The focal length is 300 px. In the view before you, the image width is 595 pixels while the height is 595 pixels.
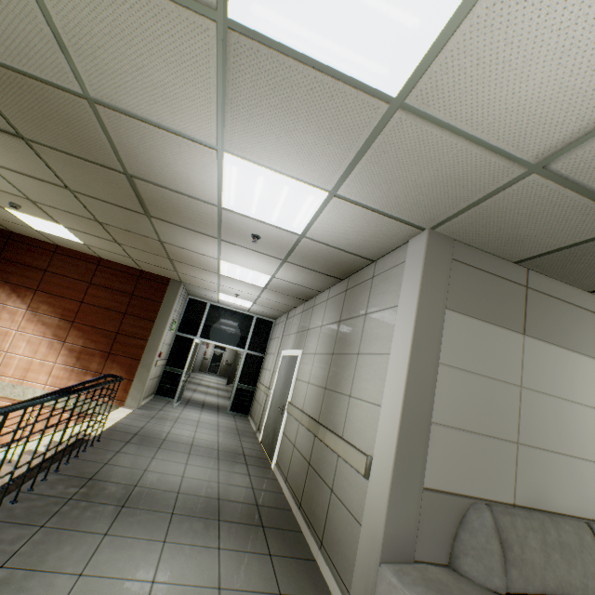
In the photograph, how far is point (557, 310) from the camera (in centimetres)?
307

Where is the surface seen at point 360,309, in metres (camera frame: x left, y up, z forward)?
(-0.80, -0.15, 3.81)

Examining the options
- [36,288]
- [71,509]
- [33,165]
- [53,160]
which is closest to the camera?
[71,509]

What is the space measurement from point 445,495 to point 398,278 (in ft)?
6.36

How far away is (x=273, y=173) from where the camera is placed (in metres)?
2.56

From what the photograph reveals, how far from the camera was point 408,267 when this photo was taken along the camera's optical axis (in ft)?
9.62

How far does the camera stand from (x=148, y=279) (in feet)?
25.4

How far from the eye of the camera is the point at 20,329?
6855mm

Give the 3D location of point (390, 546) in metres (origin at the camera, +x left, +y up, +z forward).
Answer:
(-0.69, -1.83, 2.19)

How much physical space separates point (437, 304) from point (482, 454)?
133cm

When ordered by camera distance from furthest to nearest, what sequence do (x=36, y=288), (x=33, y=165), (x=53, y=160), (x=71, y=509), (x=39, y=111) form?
(x=36, y=288)
(x=33, y=165)
(x=53, y=160)
(x=71, y=509)
(x=39, y=111)

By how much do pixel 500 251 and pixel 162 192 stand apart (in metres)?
3.62

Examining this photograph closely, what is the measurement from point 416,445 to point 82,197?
16.3 ft

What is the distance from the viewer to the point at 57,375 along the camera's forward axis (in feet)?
22.6

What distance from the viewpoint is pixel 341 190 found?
255cm

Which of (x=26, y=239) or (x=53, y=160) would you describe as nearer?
(x=53, y=160)

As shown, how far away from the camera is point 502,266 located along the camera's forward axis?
2990 millimetres

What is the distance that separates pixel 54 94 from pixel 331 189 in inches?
89.3

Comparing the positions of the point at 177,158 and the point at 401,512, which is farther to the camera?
the point at 177,158

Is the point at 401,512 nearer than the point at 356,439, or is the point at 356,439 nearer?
the point at 401,512

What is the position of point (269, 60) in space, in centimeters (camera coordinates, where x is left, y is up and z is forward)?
(16, 130, 163)

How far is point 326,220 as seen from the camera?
310cm

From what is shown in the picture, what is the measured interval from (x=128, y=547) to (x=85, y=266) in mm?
6884
